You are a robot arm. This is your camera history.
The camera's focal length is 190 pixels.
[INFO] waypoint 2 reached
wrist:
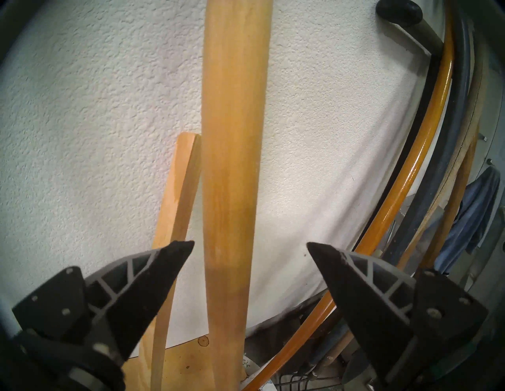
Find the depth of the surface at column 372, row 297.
Looking through the camera, the surface at column 372, row 297 is about 6 cm away.
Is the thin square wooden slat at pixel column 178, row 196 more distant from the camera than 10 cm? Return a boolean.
True
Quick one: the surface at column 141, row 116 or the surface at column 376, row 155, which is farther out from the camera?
Depth comparison of the surface at column 376, row 155 and the surface at column 141, row 116: the farther is the surface at column 376, row 155.
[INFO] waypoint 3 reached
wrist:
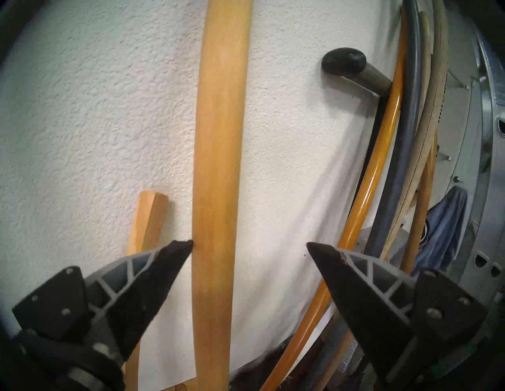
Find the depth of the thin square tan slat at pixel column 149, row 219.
The z-distance from the camera to the thin square tan slat at pixel column 149, row 219 is 16 cm.
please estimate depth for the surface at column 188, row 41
Seen from the camera, the surface at column 188, row 41 lies at a depth of 15 cm.
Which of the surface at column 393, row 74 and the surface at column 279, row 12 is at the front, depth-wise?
Between the surface at column 393, row 74 and the surface at column 279, row 12, the lens is nearest to the surface at column 279, row 12.
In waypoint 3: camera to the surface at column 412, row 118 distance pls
Along the camera's viewing axis, the surface at column 412, row 118 is 27 cm out.
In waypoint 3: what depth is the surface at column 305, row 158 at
As far as I can tell, the surface at column 305, row 158 is 30 cm from the camera.
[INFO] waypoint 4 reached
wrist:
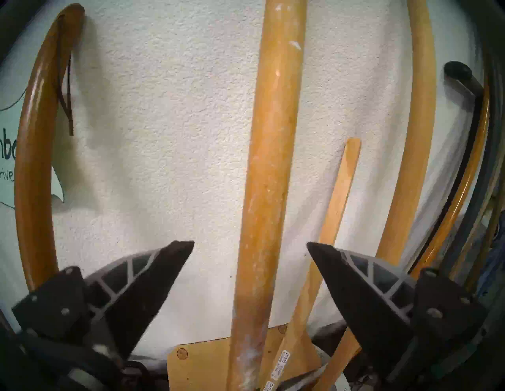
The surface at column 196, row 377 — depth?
The depth of the surface at column 196, row 377 is 37 cm.
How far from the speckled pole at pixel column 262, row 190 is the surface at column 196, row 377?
The straight-line distance between the surface at column 196, row 377 and the speckled pole at pixel column 262, row 190 is 52 cm.
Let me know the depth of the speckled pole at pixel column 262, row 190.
Relative to the camera, the speckled pole at pixel column 262, row 190 sits at a depth of 9 cm.
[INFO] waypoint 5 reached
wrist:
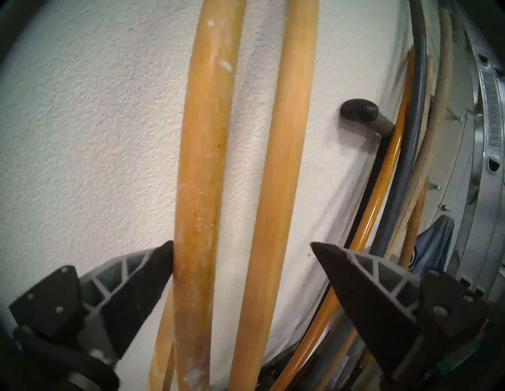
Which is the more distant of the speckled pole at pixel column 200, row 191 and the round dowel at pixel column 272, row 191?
Comparing the speckled pole at pixel column 200, row 191 with the round dowel at pixel column 272, row 191, the object at greater depth is the round dowel.
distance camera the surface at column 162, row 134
The distance between the lens and the surface at column 162, row 134 is 16 cm.
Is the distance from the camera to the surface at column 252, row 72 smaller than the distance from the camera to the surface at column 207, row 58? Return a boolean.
False
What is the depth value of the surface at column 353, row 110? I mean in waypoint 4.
The camera is separated from the surface at column 353, row 110 by 25 cm.
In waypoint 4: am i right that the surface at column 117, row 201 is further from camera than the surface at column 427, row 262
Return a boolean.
False
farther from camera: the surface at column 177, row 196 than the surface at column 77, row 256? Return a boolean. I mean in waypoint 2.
False
